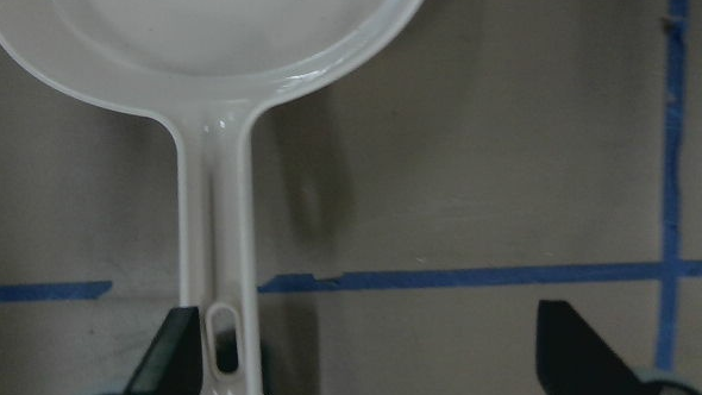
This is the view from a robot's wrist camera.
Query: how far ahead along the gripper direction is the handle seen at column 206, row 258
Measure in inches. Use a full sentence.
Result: Ignoring sideways offset, the handle seen at column 206, row 258 is ahead of the fingertips along the approach axis by 3.0 inches.
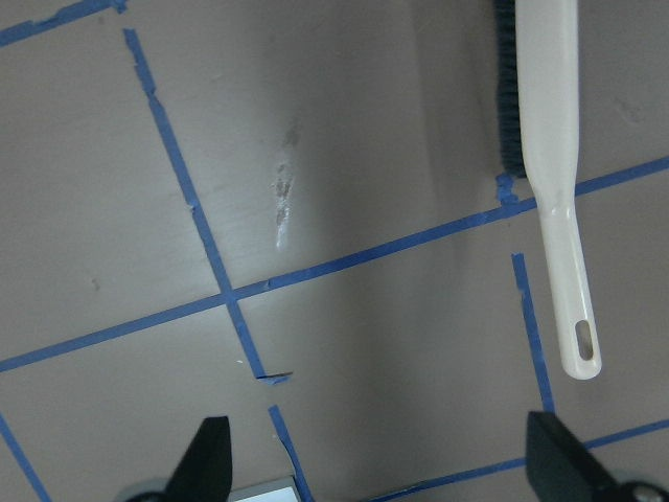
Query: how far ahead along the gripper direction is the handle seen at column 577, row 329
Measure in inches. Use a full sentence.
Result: Ignoring sideways offset, the handle seen at column 577, row 329 is ahead of the fingertips along the approach axis by 7.0 inches.
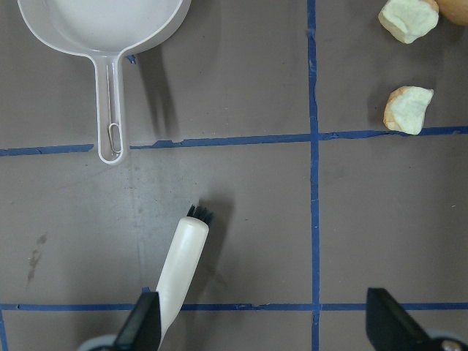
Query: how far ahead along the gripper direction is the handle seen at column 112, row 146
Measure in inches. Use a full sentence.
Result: Ignoring sideways offset, the handle seen at column 112, row 146 is ahead of the fingertips along the approach axis by 9.5 inches.
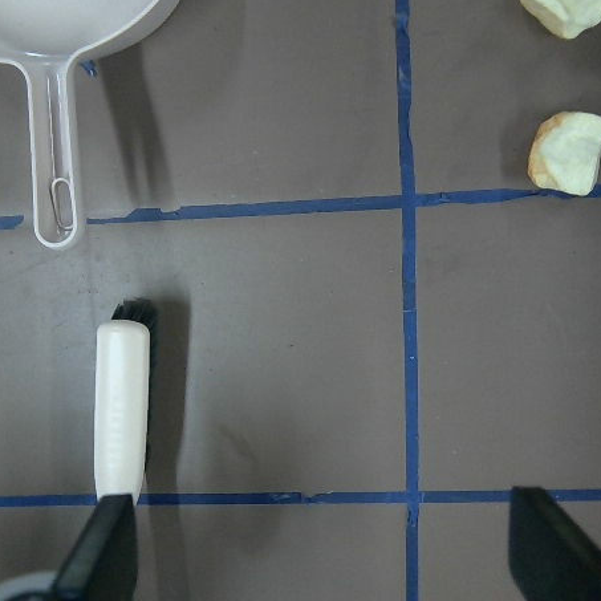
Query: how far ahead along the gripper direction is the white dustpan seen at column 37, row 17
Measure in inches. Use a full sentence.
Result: Ignoring sideways offset, the white dustpan seen at column 37, row 17 is ahead of the fingertips along the approach axis by 13.0 inches.
